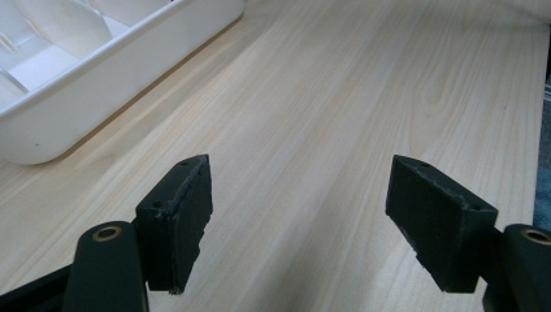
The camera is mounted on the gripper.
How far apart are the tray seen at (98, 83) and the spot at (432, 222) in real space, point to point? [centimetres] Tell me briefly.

Straight line: 18.4 centimeters.

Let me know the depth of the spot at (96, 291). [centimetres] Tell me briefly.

Roughly 5.0 centimeters.

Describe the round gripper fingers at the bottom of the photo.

They're angular and blocky, not round.

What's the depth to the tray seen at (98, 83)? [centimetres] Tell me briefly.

That's 16.6 centimeters.

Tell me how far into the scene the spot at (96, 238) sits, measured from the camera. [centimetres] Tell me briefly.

It's 6.5 centimeters away.

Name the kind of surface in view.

A light wood-grain tabletop.

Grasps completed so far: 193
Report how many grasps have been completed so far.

So far, 193 grasps have been completed.

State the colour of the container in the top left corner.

The container in the top left corner is white.

